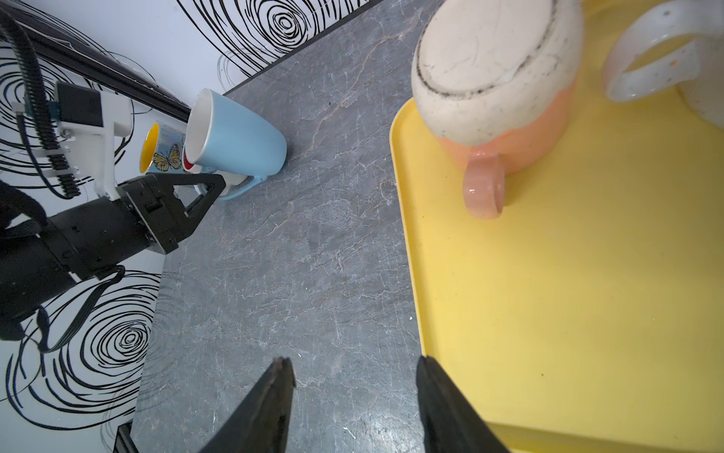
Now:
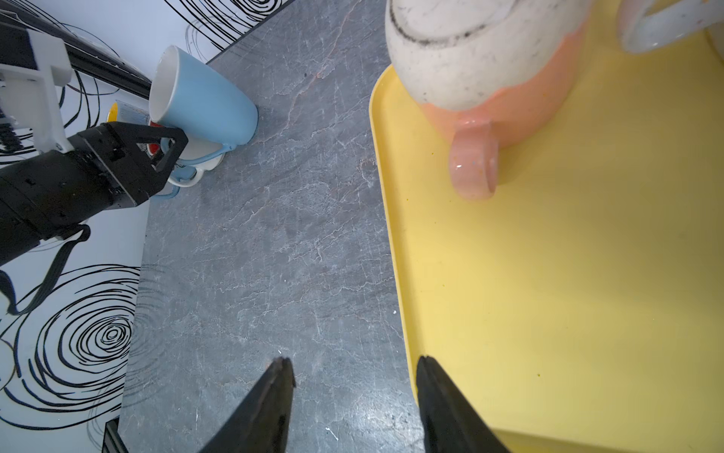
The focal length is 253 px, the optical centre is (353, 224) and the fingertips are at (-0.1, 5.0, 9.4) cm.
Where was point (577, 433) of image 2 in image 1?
[578, 427]
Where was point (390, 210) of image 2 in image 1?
[408, 226]
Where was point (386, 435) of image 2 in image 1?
[402, 433]
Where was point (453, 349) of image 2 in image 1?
[465, 351]
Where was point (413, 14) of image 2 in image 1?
[436, 71]
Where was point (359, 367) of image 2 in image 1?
[377, 369]
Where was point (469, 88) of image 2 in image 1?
[481, 130]
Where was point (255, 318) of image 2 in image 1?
[276, 324]
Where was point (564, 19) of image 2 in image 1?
[555, 82]
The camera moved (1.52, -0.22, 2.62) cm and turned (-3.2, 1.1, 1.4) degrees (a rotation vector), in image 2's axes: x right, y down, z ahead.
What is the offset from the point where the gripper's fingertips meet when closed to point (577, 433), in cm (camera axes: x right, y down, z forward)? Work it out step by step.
Match in image 1: (578, 427)
Lens distortion: small
Without the rotation = (578, 427) rotated by (3.2, -1.1, -1.4) degrees = (565, 397)
Parallax in y = 397 - 433 = -36 px
Pixels from centre = 397 - 224 = 173 px
Depth = (focal length · move down - pixels from centre · move ahead) / parallax = (253 · (-0.22) - 173 · 2.62) / (-36) = (-55.66 - 453.26) / (-36) = -508.92 / (-36) = 14.1 cm
Right of the camera ≈ 12.5 cm
Down from the camera ≈ 10.9 cm
From the fingertips = (right, down, depth) - fingertips = (12.5, 10.9, 14.1) - (-0.1, 5.0, 9.4) = (12.6, 5.9, 4.7) cm
Would the fingertips close on that exact spot? no
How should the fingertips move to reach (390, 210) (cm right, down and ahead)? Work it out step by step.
Match in image 1: (408, 226)
Lens distortion: small
Without the rotation = (408, 226) rotated by (3.2, -1.1, -1.4) degrees = (403, 211)
Parallax in x = 403 - 390 = 13 px
Pixels from centre = 403 - 353 = 50 px
Depth = (focal length · move right - pixels from centre · move ahead) / parallax = (253 · 1.52 - 50 · 2.62) / 13 = (384.56 - 131) / 13 = 253.56 / 13 = 19.5 cm
Right of the camera = (x - centre x) · depth / focal length = (390 - 353) · 19.5 / 253 = 2.9 cm
Down from the camera = (y - centre y) · depth / focal length = (210 - 224) · 19.5 / 253 = -1.1 cm
From the fingertips = (right, down, depth) - fingertips = (2.9, -1.1, 19.5) - (-0.1, 5.0, 9.4) = (3.0, -6.1, 10.1) cm
Would the fingertips close on that exact spot? no
